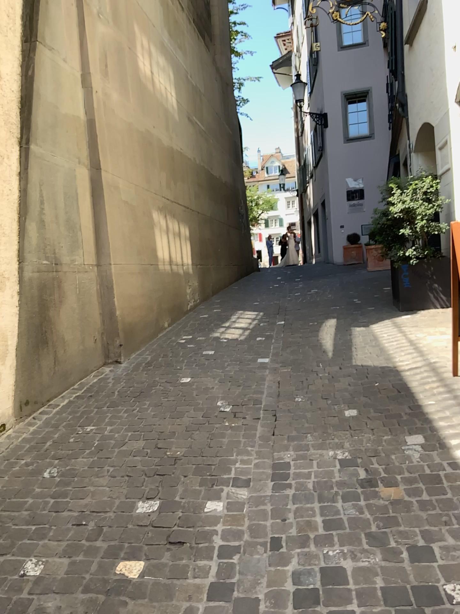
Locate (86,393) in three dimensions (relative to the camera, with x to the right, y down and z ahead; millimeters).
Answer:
(-1170, 712, 4160)

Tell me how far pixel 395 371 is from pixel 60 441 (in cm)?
251

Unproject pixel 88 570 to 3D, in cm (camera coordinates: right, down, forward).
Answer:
(-58, 108, 209)

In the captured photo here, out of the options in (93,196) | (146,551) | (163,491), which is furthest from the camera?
(93,196)

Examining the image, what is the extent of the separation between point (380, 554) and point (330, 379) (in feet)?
6.94

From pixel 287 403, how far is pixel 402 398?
787 millimetres

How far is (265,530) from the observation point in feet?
7.41

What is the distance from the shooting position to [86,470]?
289 cm

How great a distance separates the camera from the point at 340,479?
2.58 meters

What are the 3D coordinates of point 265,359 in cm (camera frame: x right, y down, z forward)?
(33, 51, 480)

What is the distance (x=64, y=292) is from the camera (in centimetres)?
432

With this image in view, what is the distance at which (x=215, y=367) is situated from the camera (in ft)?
15.3

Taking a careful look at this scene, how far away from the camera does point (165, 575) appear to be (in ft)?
6.66

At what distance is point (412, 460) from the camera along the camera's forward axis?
105 inches

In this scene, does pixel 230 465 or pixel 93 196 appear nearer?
pixel 230 465

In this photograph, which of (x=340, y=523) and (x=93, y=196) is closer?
(x=340, y=523)

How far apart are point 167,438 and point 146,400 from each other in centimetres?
73

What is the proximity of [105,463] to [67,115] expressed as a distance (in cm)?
309

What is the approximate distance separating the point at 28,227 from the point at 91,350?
1.36 metres

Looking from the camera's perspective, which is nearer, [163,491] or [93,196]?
[163,491]

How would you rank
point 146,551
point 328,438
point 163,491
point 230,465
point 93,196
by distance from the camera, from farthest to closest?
point 93,196 → point 328,438 → point 230,465 → point 163,491 → point 146,551

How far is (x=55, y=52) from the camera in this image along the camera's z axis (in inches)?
172

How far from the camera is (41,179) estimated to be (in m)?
4.03
